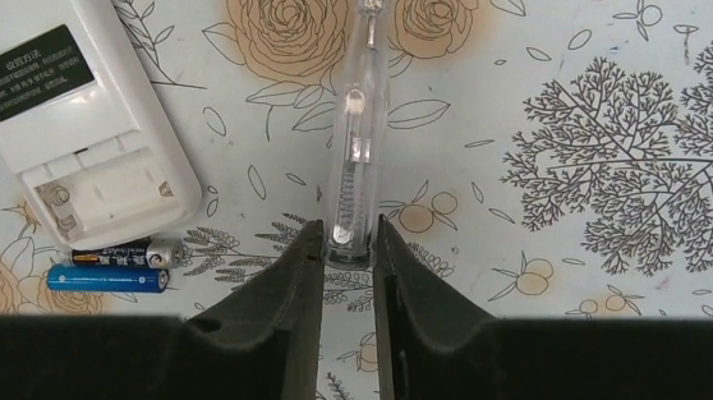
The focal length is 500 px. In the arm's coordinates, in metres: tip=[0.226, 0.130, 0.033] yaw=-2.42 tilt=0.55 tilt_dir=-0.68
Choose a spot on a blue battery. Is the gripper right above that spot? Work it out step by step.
Blue battery: pixel (65, 277)
Where the gripper would land: (357, 202)
Error right in the image: about -0.105 m
Error up in the image: about -0.030 m
Image right, in the arm's axes = (cos(yaw), sin(yaw)) = (cos(-2.42), sin(-2.42)) = (-0.751, -0.661)
Image up, in the arm's axes = (-sin(yaw), cos(yaw)) = (0.661, -0.751)
Move = error right * image right + error up * image up = -0.105 * (-0.751, -0.661) + (-0.030) * (0.661, -0.751) = (0.059, 0.092) m
Goal = tip + move = (0.226, 0.130) + (0.059, 0.092) = (0.285, 0.222) m
Length of the move = sqrt(0.059^2 + 0.092^2) = 0.109 m
Lined up (within 0.02 m)? 0.109 >= 0.02, so no
